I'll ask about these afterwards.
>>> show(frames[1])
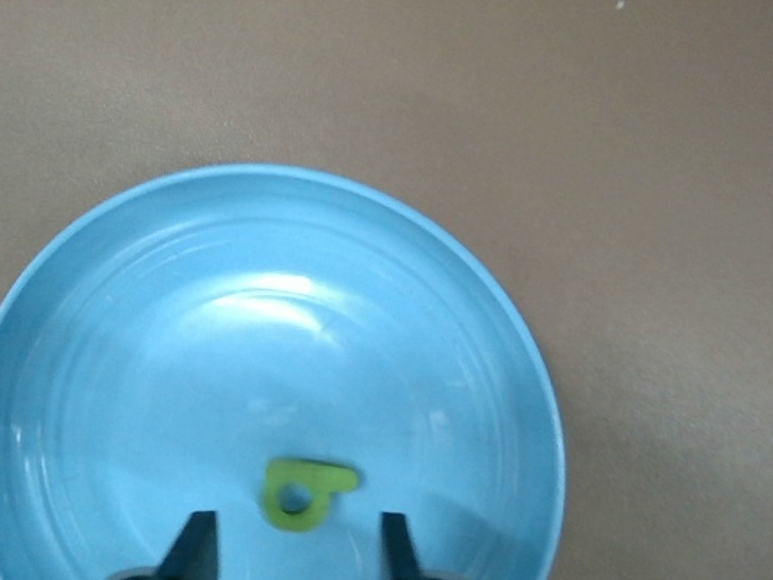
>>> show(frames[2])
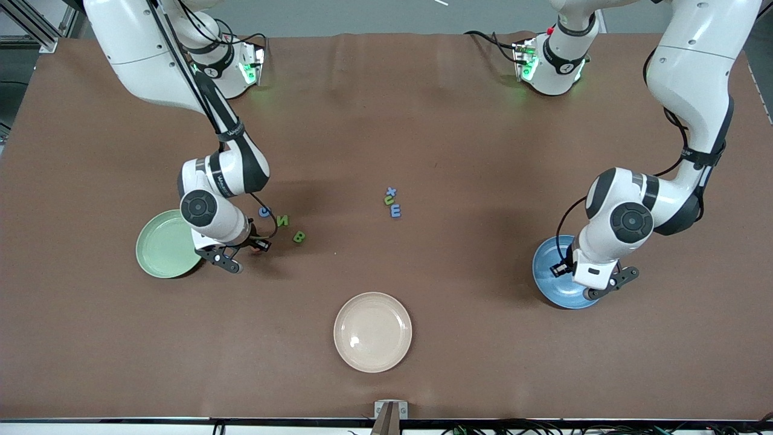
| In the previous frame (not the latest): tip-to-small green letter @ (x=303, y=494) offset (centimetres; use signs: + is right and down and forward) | +0.0, -0.8, +3.6 |
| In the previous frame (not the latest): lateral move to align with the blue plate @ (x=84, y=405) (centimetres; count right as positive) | -7.8 |
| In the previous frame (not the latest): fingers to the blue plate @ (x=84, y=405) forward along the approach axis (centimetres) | 3.8 |
